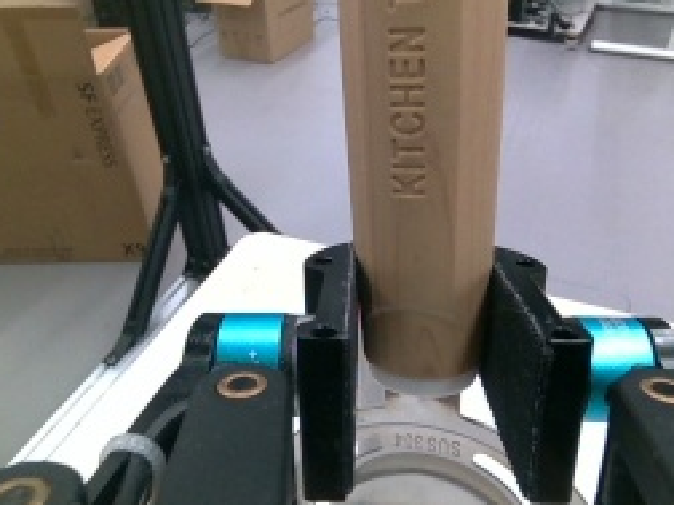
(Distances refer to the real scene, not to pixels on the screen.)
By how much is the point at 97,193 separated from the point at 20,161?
17.6 cm

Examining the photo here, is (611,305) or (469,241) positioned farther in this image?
(611,305)

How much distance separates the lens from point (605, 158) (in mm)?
1978

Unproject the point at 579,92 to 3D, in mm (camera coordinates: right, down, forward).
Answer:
(1025, -677, 2416)

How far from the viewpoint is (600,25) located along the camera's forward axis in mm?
3054

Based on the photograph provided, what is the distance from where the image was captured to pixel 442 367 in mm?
96

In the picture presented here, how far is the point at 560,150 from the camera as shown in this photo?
202.8 centimetres

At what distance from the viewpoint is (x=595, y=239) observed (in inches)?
63.86

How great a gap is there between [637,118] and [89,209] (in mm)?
1981

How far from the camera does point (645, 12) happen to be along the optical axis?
323.5 centimetres

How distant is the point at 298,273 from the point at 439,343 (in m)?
0.486

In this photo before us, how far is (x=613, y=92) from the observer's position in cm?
241.2

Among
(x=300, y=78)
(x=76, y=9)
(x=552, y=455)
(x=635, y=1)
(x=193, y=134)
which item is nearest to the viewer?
(x=552, y=455)

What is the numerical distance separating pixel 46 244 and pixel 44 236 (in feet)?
0.086

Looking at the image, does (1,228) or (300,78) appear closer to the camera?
(1,228)

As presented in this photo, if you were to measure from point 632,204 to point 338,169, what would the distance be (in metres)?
0.934

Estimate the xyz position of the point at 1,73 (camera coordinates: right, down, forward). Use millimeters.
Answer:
(-691, -369, 1235)

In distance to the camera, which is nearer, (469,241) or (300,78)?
(469,241)

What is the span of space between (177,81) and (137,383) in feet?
2.904

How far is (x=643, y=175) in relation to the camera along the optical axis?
74.38 inches

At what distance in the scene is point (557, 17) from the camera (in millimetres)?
2919

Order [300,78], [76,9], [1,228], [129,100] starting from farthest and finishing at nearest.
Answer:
[300,78], [1,228], [129,100], [76,9]

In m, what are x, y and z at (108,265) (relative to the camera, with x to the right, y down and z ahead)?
(-0.596, 0.036, 1.548)
